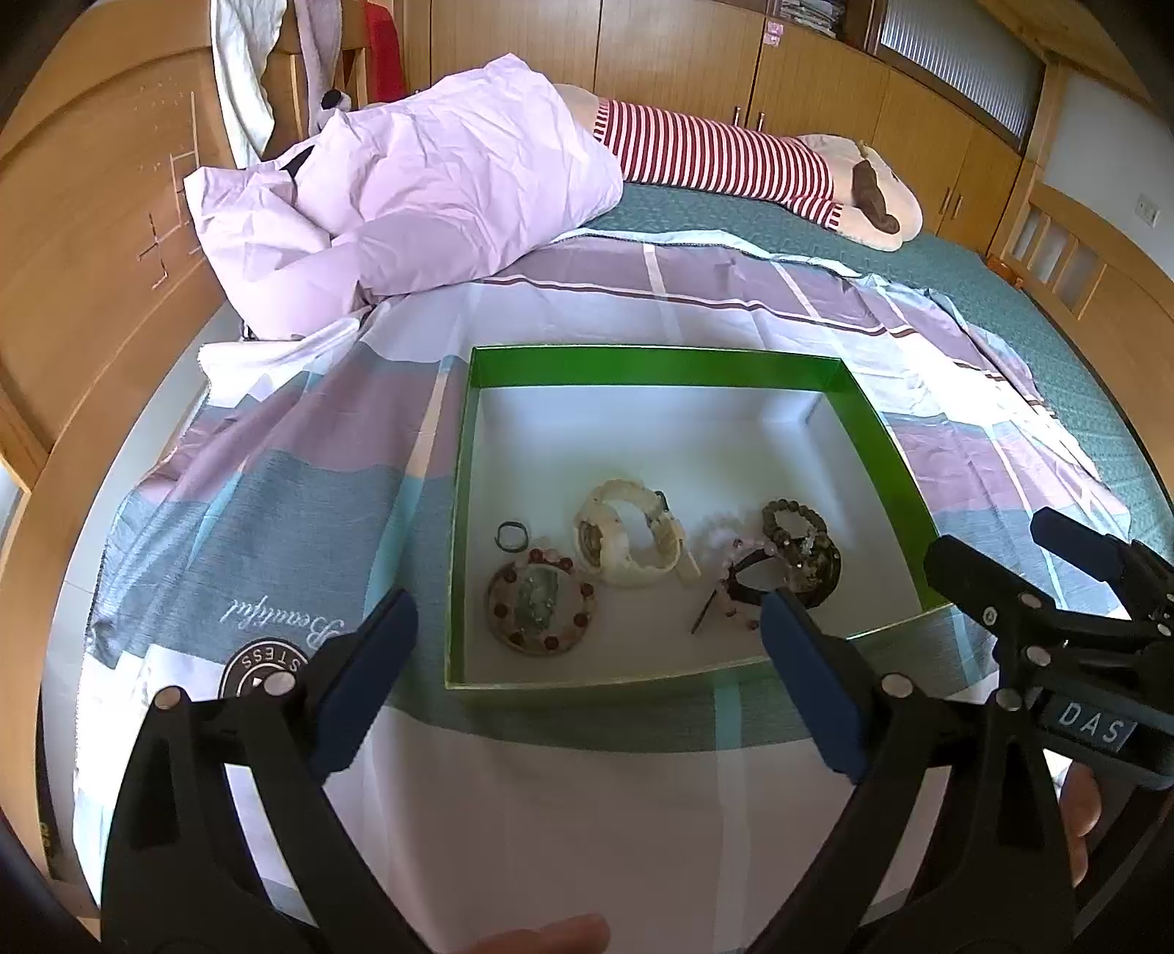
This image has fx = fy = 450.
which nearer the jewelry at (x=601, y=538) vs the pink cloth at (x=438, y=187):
The jewelry
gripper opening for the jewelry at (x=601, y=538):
6.5 centimeters
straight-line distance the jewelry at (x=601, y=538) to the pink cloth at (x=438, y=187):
41.2 centimeters
